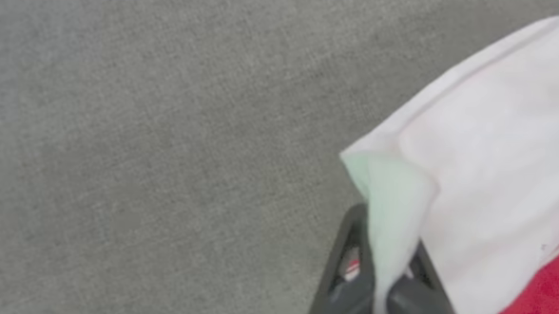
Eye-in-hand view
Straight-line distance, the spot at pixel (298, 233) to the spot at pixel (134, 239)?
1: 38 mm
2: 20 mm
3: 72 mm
3: 72 mm
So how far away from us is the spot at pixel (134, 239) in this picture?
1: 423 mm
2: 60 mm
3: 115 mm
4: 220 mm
4: 220 mm
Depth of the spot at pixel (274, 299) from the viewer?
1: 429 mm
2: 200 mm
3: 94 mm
2: 200 mm
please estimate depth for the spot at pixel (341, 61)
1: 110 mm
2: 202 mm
2: 202 mm
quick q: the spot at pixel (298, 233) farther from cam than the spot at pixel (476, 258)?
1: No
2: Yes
2: Yes
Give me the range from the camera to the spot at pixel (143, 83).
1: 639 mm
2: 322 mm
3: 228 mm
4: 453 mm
3: 228 mm
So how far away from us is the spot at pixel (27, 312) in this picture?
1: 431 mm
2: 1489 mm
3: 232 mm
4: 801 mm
3: 232 mm
